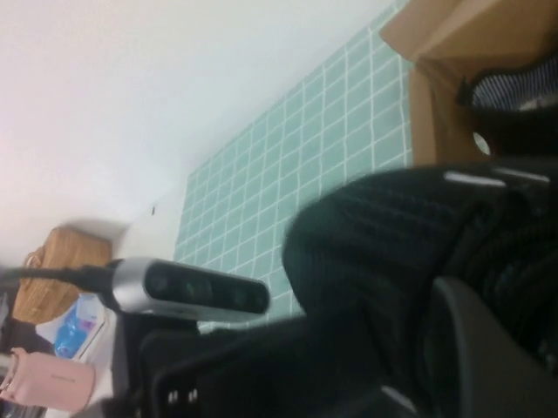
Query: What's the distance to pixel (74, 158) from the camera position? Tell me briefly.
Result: About 98.3 cm.
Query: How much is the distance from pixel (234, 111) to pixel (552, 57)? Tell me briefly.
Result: About 56.4 cm, straight-line.
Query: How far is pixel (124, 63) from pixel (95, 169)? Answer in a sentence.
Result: I get 28.7 cm.
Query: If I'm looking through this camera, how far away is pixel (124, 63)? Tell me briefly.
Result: Close to 78.9 cm.
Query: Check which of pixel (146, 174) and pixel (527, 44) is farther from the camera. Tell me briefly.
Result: pixel (146, 174)
